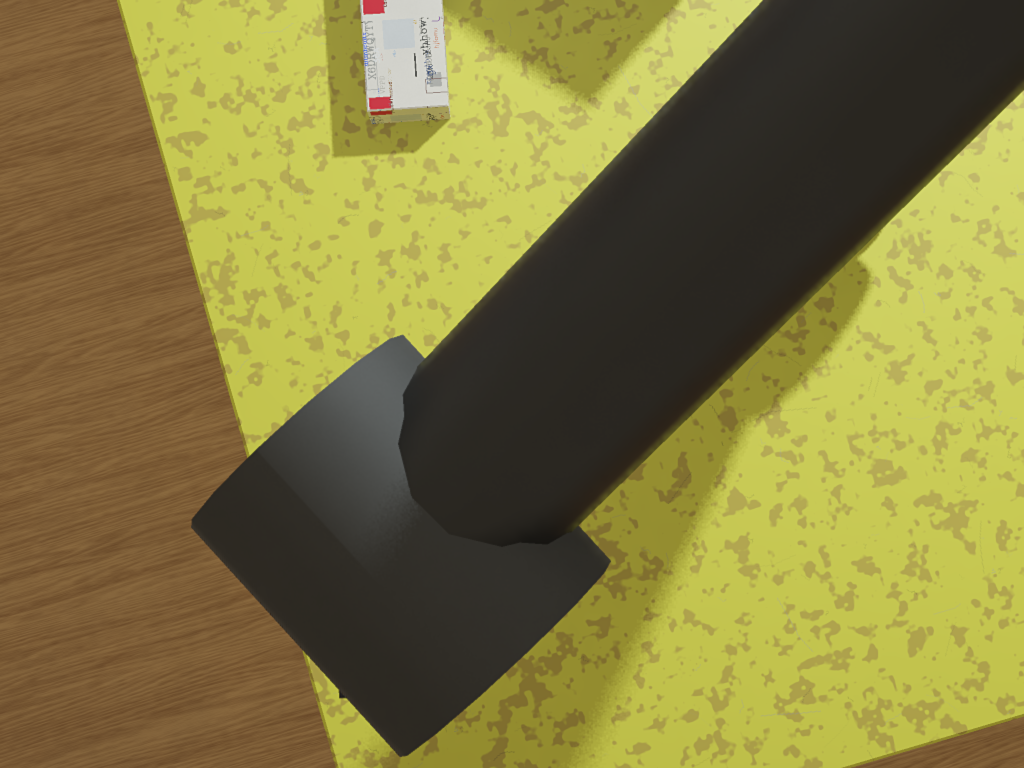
Comparing the point at 103,528 with the point at 447,364, the nearer to the camera is the point at 447,364.
Comparing the point at 70,229 with the point at 397,18, the nearer to the camera is the point at 397,18.
Comparing the point at 638,61 with the point at 105,340, the nearer to the camera is the point at 638,61.
The point at 70,229 and the point at 103,528 are 0.326 m apart.
The distance separating the point at 397,18 and the point at 916,143 is roughly 0.678 m.
